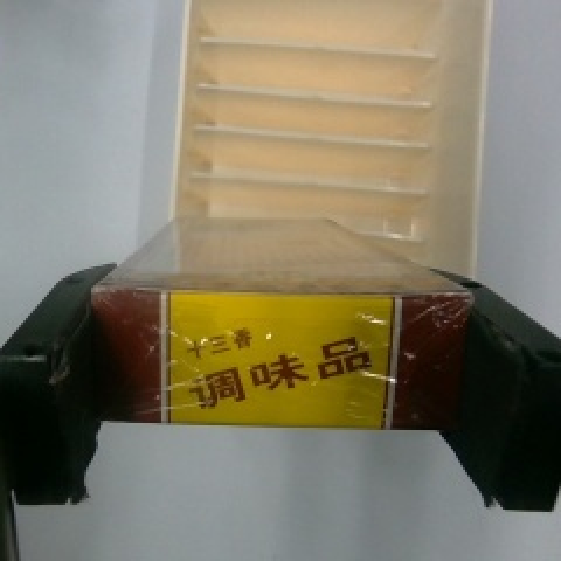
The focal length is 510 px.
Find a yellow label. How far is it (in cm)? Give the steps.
Location: (279, 356)
Endpoints: (168, 358), (388, 362)
Apparent span = √((388 - 168)² + (362 - 358)²) = 220 px
Real span ≈ 3.5 cm
Depth = focal length × real span / apparent span = 510 × 3.5 / 220 = 8.1 cm
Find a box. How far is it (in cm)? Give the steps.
Location: (274, 326)
Endpoints: (93, 317), (463, 328)
Apparent span = √((463 - 93)² + (328 - 317)²) = 370 px
Real span ≈ 5.8 cm
Depth = focal length × real span / apparent span = 510 × 5.8 / 370 = 8.0 cm
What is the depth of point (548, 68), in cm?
32.4
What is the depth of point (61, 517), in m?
0.32
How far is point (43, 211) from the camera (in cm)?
32.5
